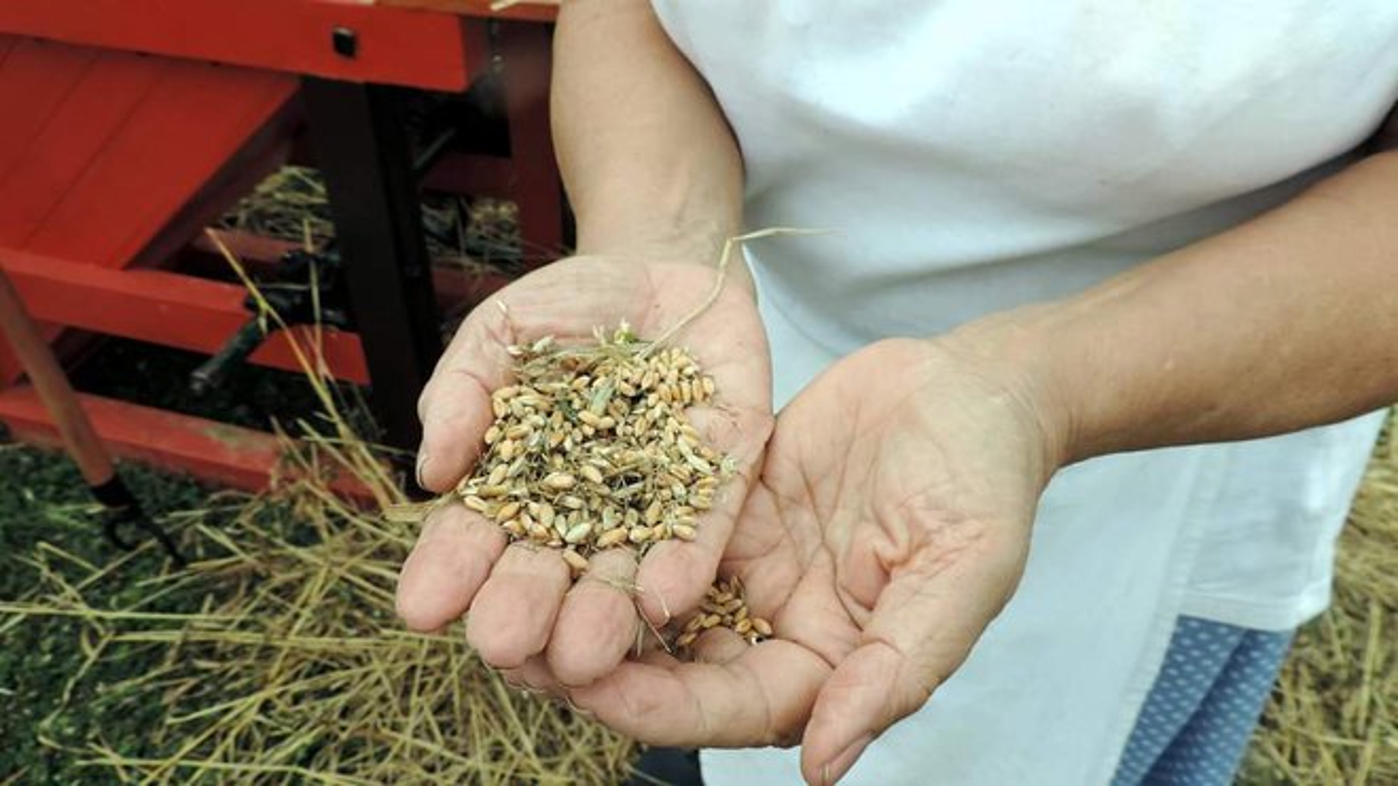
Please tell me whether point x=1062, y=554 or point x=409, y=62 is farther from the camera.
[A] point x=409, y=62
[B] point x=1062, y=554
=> A
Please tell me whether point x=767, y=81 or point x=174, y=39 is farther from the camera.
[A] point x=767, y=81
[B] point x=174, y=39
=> B
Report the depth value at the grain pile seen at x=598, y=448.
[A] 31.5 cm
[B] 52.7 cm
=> B
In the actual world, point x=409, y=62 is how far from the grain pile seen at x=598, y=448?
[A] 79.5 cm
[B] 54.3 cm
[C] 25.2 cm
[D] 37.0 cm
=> C
